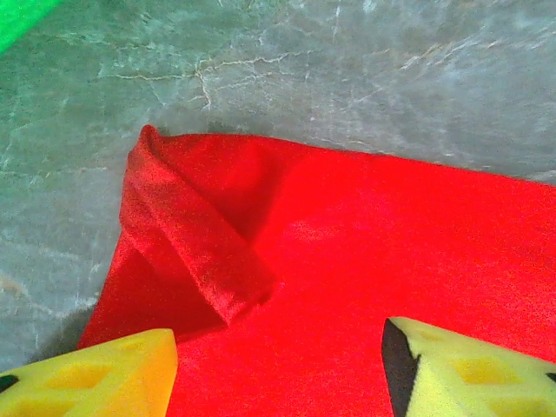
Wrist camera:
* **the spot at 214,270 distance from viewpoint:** 131 mm
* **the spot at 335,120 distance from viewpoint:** 167 mm
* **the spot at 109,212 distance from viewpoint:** 165 mm
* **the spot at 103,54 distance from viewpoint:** 150 mm
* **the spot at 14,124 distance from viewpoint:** 152 mm
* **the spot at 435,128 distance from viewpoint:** 172 mm
